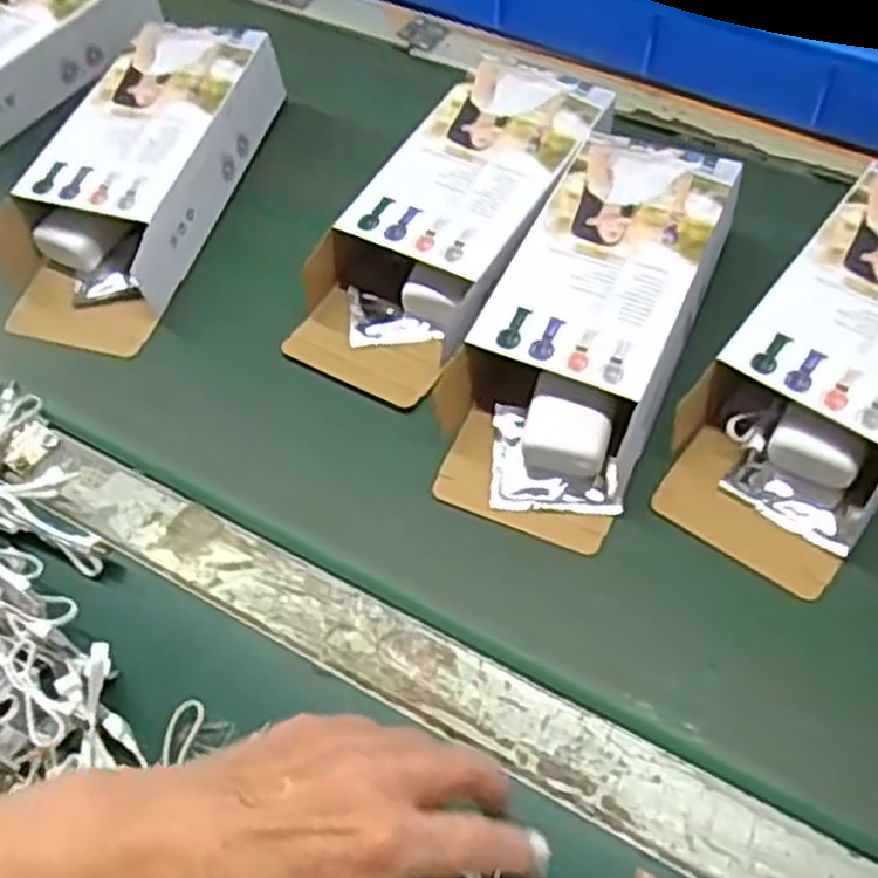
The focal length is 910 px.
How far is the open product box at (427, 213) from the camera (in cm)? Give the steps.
Opposite edges: (546, 69), (337, 381)
Actual span ≈ 23.2 cm
Apparent span = √((546 - 337)² + (381 - 69)²) = 376 px
Depth = focal length × actual span / apparent span = 910 × 23.2 / 376 = 56.1 cm
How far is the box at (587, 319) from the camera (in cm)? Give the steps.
Opposite edges: (647, 142), (499, 525)
Actual span ≈ 23.3 cm
Apparent span = √((647 - 499)² + (525 - 142)²) = 411 px
Depth = focal length × actual span / apparent span = 910 × 23.3 / 411 = 51.6 cm
